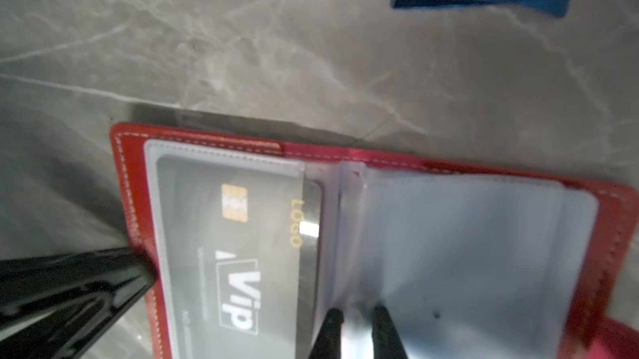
<question>Quick check: the dark grey credit card seen at (236,252) or the card holder seen at (617,226), which is closer to the claw? Return JSON.</question>
<answer>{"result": "dark grey credit card"}</answer>
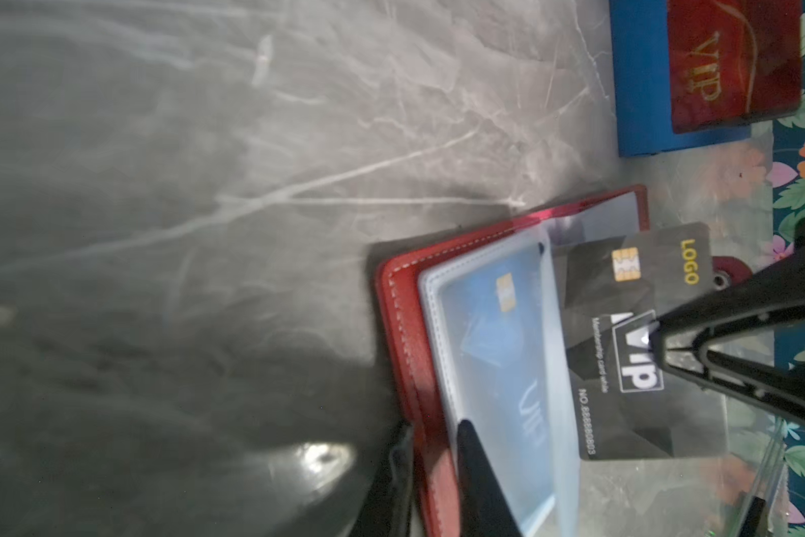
<question>Quick check: the red VIP card seen at (734,26) or the dark grey credit card seen at (627,349), which is closer to the claw? Return JSON.</question>
<answer>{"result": "dark grey credit card"}</answer>
